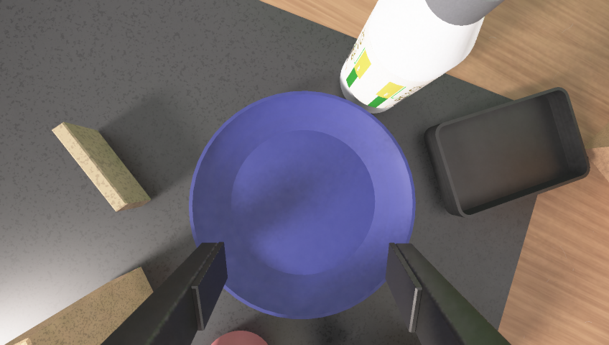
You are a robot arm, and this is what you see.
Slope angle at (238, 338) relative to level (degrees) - 90 degrees
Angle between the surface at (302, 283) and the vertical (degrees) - 62 degrees
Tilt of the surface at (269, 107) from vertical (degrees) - 53 degrees
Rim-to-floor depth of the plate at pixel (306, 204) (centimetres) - 1.4 centimeters
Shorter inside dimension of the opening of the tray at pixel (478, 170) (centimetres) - 6.7 centimeters
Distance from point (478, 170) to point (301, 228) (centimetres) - 14.4 centimeters
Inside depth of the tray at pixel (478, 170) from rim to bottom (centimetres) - 1.2 centimeters
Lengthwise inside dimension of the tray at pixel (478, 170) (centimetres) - 10.6 centimeters
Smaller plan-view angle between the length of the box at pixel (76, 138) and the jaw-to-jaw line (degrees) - 53 degrees
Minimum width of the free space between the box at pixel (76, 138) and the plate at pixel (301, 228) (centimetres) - 3.2 centimeters
